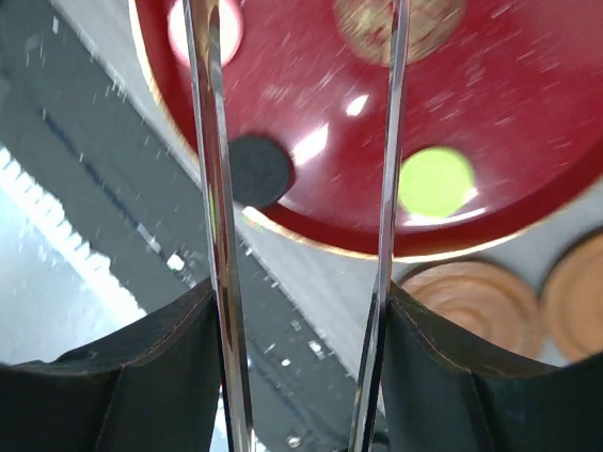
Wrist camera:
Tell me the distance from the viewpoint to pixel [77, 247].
32 centimeters
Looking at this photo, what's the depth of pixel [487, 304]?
27 centimeters
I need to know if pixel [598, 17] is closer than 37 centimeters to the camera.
yes
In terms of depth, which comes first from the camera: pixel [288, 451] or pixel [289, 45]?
pixel [289, 45]
